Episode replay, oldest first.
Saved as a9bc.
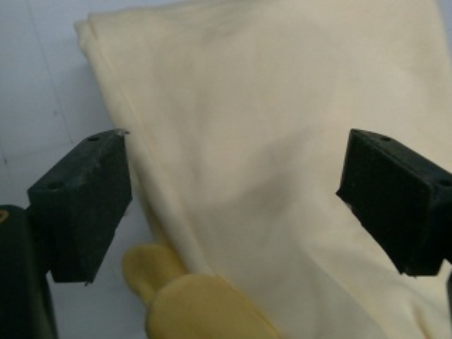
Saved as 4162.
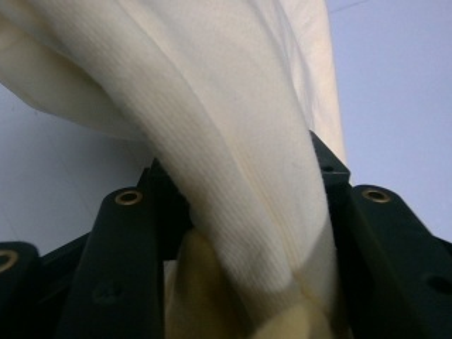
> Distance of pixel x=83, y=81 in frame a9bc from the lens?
Approx. 15.4 cm
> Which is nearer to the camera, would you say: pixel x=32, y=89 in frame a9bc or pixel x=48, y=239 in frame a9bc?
Pixel x=48, y=239 in frame a9bc
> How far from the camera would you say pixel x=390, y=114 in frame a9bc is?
Approx. 18.4 cm
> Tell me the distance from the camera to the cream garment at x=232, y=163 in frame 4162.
Approx. 6.5 cm
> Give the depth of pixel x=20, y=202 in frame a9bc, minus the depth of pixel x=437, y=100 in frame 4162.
-12.7 cm
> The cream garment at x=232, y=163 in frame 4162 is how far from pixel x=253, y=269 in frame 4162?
Approx. 2.4 cm
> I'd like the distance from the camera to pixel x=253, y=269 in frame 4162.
Approx. 6.7 cm
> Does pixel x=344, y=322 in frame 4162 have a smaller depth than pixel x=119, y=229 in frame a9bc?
Yes
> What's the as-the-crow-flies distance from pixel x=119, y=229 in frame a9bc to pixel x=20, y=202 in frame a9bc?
Approx. 4.7 cm
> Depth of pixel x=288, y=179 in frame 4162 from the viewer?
Approx. 7.2 cm
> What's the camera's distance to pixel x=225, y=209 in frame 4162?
Approx. 6.6 cm
